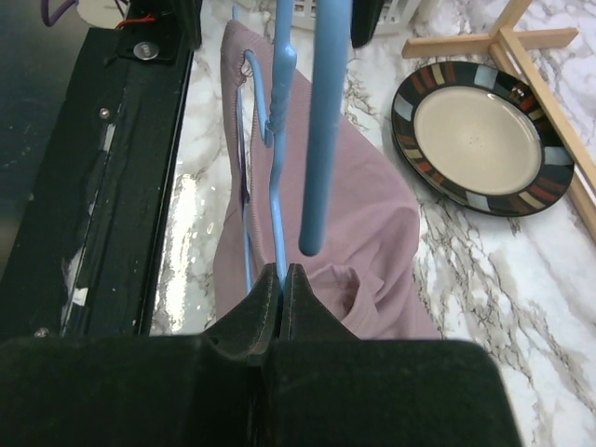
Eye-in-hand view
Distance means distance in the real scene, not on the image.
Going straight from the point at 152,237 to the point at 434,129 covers 34.2 cm.
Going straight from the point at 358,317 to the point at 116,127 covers 33.0 cm.
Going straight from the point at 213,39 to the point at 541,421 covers 55.7 cm.
